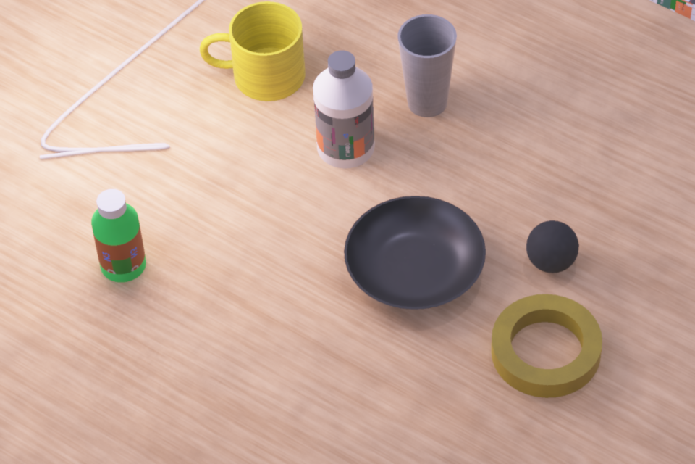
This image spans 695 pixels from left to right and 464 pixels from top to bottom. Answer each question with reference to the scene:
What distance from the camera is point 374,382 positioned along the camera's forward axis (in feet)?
7.320

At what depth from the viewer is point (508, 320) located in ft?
7.364

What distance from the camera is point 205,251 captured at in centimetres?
234.3

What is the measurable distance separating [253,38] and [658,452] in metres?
0.702

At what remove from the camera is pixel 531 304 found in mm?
2256

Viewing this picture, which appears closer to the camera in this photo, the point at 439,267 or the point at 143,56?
the point at 439,267

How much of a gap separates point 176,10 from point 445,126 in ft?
1.219

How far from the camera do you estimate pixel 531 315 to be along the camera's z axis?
2.257 meters

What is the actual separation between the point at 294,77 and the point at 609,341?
0.494m

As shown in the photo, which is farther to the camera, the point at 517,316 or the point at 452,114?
the point at 452,114

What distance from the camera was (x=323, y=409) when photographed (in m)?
2.212

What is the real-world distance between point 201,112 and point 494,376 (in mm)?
493

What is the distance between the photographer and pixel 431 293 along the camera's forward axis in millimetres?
2292

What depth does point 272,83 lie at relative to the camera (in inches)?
96.39

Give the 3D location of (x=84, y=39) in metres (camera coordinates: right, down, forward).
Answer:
(-0.314, -0.229, 2.541)

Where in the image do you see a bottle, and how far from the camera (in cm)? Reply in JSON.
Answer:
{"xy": [118, 238], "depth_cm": 225.9}

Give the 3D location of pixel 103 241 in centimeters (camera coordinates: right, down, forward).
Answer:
(-26.0, 1.0, 226.6)

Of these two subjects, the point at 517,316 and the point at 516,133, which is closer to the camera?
the point at 517,316
